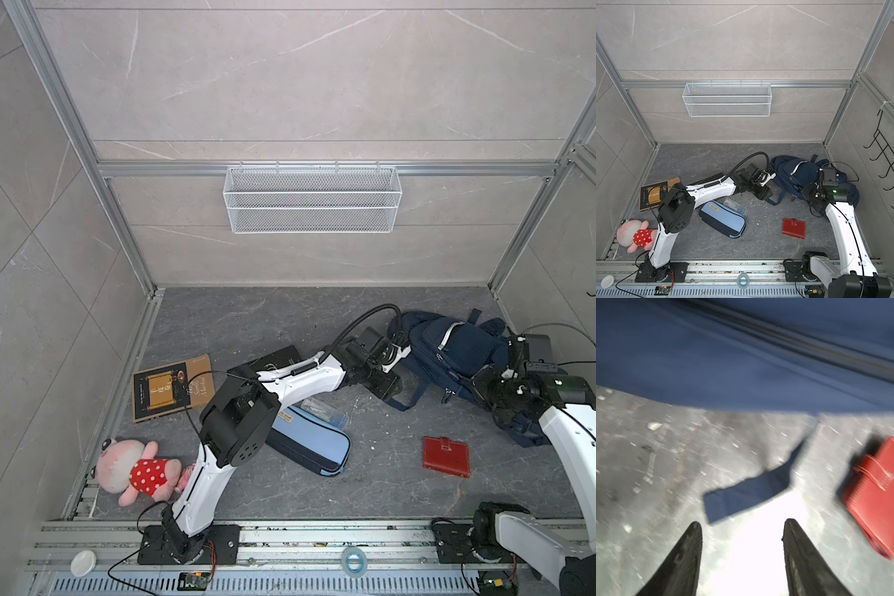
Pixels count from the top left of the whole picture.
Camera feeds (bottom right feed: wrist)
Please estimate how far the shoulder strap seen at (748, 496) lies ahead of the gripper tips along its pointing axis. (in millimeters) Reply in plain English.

About 67 mm along the axis.

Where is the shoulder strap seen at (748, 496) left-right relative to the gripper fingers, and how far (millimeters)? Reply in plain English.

Around 6 mm to the right.

